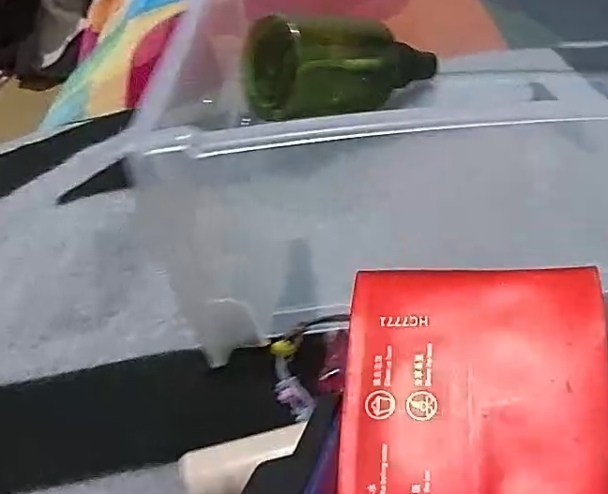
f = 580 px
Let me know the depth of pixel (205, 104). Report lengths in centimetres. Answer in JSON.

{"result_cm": 16.7}

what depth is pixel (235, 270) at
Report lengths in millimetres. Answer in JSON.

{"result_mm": 145}

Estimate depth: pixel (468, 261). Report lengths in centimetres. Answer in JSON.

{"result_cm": 14.9}

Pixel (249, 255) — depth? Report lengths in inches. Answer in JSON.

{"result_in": 5.6}

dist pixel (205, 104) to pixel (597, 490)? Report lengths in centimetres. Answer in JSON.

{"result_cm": 14.3}

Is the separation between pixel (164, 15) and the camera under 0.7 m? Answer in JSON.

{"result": true}

